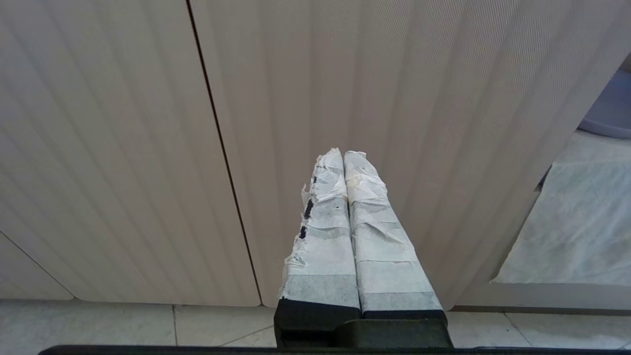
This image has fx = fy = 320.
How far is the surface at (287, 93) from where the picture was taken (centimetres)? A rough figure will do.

35 cm

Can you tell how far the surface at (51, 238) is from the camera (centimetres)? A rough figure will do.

55 cm

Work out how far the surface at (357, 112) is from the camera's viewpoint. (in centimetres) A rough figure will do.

36 cm

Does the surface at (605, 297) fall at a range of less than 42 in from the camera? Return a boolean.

True

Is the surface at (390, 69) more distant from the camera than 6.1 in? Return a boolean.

True

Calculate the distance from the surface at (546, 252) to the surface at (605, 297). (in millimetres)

241 mm

